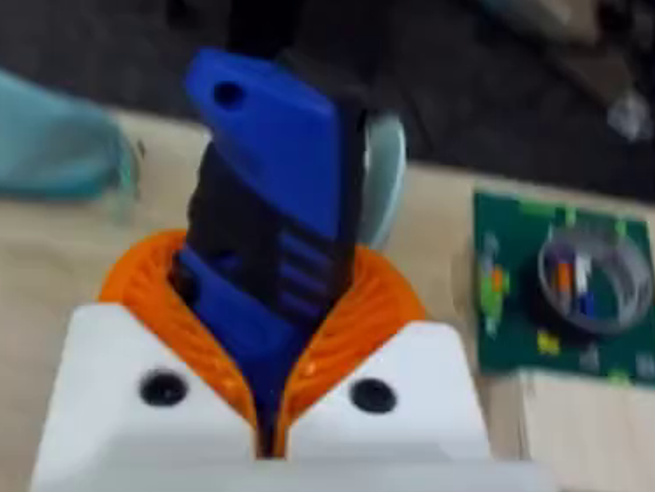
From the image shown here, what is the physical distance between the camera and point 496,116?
169.4 cm

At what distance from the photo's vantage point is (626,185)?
168.9 cm

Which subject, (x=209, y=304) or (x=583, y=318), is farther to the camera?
(x=583, y=318)

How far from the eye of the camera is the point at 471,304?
57.3 centimetres

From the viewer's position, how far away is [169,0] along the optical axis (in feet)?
5.502

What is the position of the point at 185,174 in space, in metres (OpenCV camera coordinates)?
(-0.126, -0.063, 0.555)

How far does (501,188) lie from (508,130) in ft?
3.648

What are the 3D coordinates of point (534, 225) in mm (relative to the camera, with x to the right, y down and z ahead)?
(189, -19, 620)

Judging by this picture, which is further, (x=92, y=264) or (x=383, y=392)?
(x=92, y=264)

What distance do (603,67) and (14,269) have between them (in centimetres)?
162.4

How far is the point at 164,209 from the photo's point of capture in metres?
0.536

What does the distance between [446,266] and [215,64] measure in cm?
44.5

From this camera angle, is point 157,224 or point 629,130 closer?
point 157,224

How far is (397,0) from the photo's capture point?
1.787 metres

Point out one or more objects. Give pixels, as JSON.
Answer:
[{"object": "blue screwdriver", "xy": [269, 176]}]

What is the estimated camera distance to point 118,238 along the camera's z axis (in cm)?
51.7

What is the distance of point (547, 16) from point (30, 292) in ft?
5.181

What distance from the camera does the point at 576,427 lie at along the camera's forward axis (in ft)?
1.592
